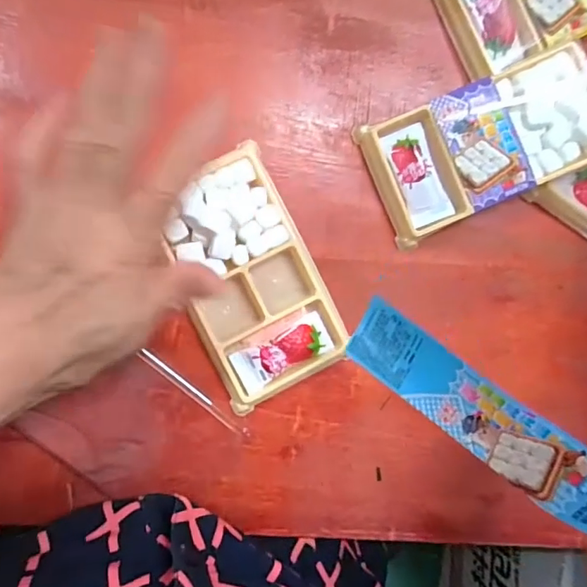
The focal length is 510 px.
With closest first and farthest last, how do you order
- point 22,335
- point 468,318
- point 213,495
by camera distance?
point 22,335, point 213,495, point 468,318

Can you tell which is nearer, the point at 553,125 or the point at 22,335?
the point at 22,335

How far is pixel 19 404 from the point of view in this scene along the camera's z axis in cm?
19.8

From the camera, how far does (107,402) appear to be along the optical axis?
27.7 cm

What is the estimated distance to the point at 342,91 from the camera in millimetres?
309

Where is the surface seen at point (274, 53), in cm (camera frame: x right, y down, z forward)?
(-1.2, -14.2, 29.8)

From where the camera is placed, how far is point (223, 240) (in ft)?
0.907

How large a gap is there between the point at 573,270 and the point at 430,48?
0.167 metres

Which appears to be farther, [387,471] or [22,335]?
[387,471]

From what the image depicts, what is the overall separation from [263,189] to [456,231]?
0.403 ft

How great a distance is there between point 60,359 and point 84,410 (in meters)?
0.086

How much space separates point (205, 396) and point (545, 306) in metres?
0.221

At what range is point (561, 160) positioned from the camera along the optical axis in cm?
30.5

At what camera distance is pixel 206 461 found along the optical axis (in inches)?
11.52

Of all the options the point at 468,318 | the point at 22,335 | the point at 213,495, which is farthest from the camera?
the point at 468,318

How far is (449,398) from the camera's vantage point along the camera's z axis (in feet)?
0.769

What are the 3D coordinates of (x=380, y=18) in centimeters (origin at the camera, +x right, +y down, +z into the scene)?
(5.3, -16.9, 31.5)

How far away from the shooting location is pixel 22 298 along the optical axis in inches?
7.75

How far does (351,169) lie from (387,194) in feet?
0.088

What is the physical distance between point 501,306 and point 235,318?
168mm

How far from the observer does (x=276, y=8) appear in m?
0.298

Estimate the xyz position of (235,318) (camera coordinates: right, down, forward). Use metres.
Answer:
(-0.035, 0.015, 0.294)

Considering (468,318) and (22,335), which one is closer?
(22,335)
